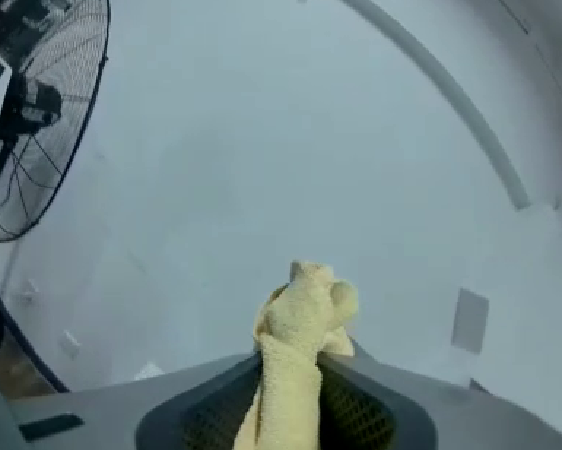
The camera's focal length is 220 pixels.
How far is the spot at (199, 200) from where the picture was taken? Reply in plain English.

The z-distance from the camera to the spot at (199, 200) is 65.5 centimetres.

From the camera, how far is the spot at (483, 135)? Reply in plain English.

The distance from the camera to the spot at (483, 135) is 70.2 centimetres.

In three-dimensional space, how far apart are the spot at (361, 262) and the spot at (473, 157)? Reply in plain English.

Taking depth into account, the spot at (361, 262) and the spot at (473, 157) are 67.2 centimetres apart.

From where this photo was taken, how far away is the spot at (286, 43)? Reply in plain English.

The spot at (286, 43) has a depth from the camera of 67.5 centimetres.

